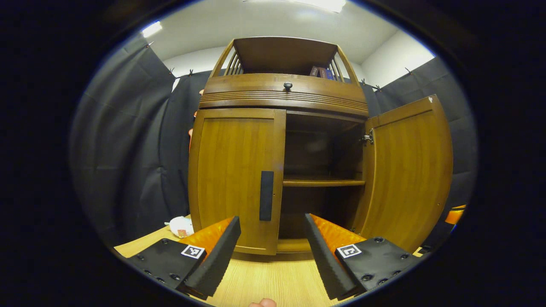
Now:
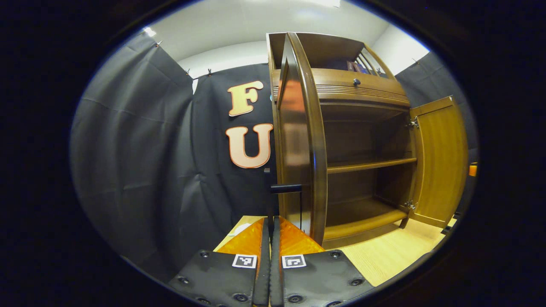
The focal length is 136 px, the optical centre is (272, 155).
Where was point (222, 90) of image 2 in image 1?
[196, 91]
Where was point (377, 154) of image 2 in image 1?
[330, 170]
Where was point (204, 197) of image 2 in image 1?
[162, 189]
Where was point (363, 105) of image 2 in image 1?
[290, 112]
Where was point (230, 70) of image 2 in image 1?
[207, 72]
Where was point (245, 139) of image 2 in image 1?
hidden
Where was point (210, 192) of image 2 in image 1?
[168, 185]
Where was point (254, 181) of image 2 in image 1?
hidden
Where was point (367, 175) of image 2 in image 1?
[316, 191]
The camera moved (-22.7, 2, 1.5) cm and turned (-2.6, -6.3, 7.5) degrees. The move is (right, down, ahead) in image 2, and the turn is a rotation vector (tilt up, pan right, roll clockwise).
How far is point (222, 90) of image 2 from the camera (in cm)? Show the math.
In image 1: (196, 91)
Lens distortion: too large to triangulate
Depth by eye ≈ 94.9 cm
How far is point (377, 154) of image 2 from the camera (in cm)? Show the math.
In image 1: (330, 170)
Lens distortion: too large to triangulate
Depth by eye ≈ 64.6 cm
